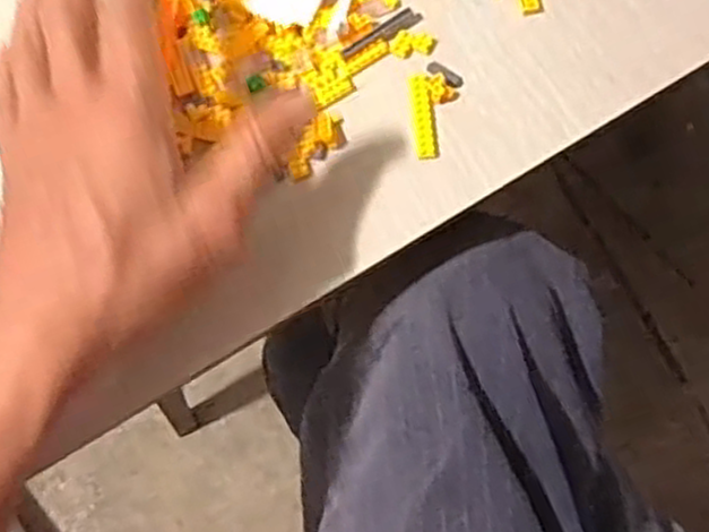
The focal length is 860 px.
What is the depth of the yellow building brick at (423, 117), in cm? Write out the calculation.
Edge pixels: (420, 74), (426, 161)
True span ~ 3.9 cm
Span in the image = sqrt((426 - 420)**2 + (161 - 74)**2) = 87 px
Distance from the camera = focal length * true span / span in the image = 860 * 3.9 / 87 = 38.6 cm
